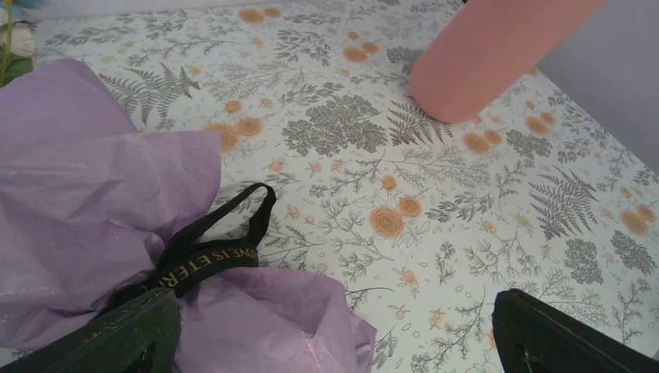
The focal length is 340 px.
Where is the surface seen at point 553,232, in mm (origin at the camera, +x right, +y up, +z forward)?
(292, -62, 436)

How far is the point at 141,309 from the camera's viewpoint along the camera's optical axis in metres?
0.079

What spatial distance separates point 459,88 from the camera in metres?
0.434

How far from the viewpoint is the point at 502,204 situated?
44.2cm

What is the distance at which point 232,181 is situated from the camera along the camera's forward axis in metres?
0.371

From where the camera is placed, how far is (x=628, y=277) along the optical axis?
0.422 m

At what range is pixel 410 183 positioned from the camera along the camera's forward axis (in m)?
0.427

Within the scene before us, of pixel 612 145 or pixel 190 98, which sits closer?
pixel 190 98

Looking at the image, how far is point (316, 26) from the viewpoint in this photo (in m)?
0.571

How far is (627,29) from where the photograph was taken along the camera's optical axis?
0.594 metres

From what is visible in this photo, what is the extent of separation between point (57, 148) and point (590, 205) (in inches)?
24.39

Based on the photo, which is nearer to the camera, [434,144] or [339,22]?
[434,144]

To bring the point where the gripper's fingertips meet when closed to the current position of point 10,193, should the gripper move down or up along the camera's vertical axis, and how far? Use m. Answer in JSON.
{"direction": "up", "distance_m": 0.030}

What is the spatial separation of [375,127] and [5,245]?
0.390m

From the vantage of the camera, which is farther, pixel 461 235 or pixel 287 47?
pixel 287 47

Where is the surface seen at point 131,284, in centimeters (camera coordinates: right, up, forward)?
(-14.1, -7.0, 23.6)

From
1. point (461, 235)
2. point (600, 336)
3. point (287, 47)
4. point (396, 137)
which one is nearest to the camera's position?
point (600, 336)

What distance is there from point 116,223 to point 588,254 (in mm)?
532

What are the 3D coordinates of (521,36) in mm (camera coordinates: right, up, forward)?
(205, 160, 358)

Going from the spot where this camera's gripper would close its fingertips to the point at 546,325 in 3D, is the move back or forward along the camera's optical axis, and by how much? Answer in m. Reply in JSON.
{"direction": "back", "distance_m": 0.024}

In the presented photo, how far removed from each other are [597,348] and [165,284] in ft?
0.796

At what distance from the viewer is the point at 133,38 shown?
458 millimetres

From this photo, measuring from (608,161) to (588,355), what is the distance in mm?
643

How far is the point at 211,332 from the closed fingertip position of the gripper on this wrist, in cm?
16.2

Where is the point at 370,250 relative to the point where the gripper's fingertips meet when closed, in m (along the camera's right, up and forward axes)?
(0.040, -0.035, 0.267)

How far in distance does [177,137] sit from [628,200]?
0.626m

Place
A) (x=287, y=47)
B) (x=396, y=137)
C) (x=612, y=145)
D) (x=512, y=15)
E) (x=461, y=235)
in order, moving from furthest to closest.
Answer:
(x=612, y=145) > (x=287, y=47) > (x=396, y=137) > (x=461, y=235) > (x=512, y=15)
